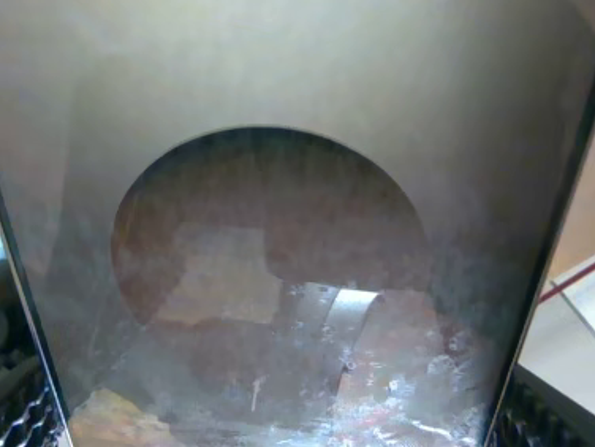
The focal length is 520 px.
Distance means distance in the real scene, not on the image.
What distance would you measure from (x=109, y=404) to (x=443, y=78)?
0.078m

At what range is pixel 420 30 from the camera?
0.203 feet

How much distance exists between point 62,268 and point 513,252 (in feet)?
0.224

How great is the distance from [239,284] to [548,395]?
0.161ft

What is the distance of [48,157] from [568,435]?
80 millimetres

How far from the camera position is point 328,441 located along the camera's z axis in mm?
98

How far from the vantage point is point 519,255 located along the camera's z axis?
77 mm

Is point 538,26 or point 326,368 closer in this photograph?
point 538,26

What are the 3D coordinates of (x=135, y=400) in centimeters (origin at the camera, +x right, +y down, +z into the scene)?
(-2.9, 3.2, 9.2)

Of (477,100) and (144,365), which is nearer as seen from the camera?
(477,100)

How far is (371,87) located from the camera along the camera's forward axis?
0.066 meters

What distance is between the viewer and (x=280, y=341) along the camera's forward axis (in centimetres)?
8.6

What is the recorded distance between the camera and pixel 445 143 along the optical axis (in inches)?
2.73

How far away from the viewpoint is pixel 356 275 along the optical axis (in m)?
0.080

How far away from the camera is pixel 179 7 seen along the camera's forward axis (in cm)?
6.0

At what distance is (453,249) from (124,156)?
49 millimetres

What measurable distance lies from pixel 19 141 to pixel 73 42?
0.016 m

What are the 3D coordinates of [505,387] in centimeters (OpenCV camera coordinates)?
(3.5, 2.8, 8.9)

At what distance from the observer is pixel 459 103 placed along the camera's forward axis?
0.066m

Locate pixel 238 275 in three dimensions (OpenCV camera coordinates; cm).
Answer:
(-0.9, 0.8, 7.9)
